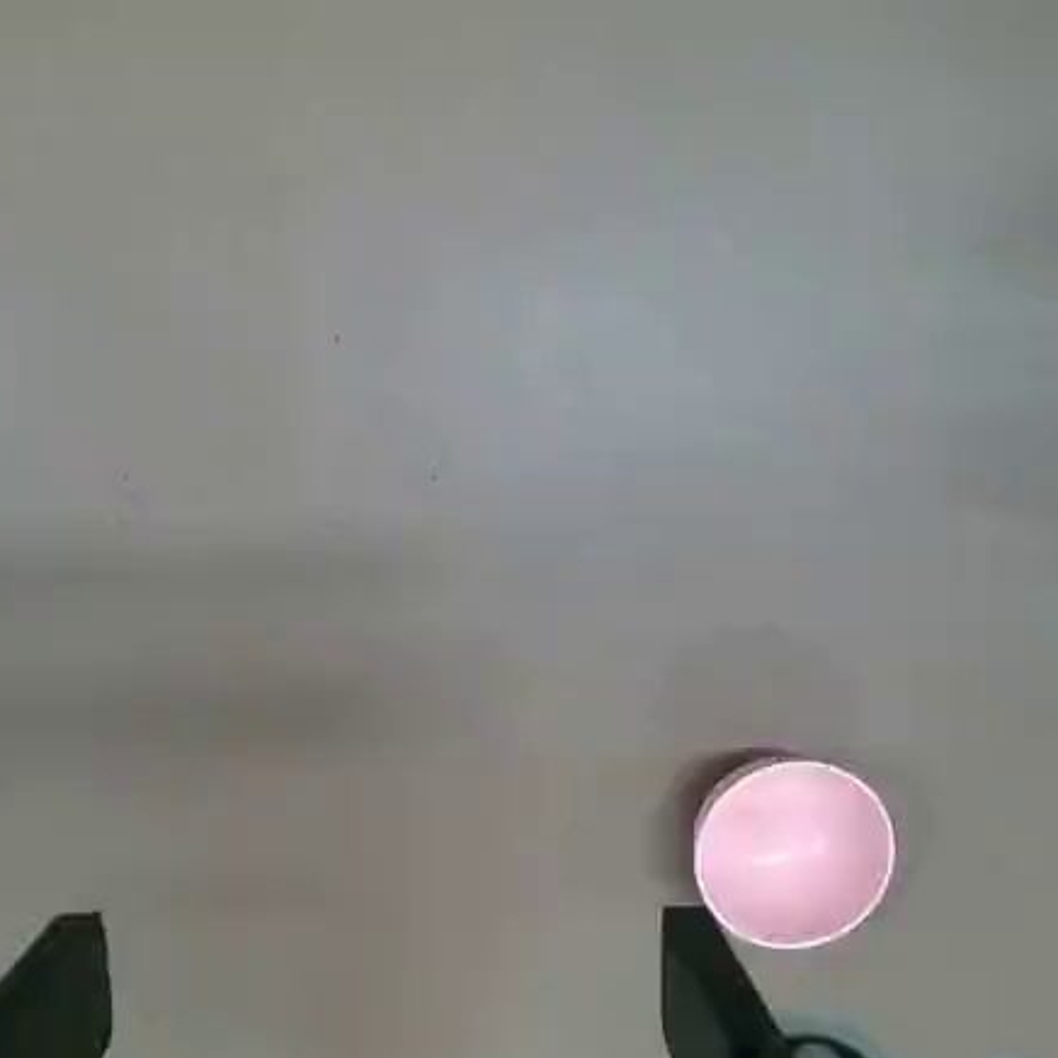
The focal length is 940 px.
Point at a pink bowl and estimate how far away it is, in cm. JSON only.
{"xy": [794, 850], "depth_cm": 61.3}
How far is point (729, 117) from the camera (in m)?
0.55
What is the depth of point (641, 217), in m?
0.56
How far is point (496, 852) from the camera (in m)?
0.62
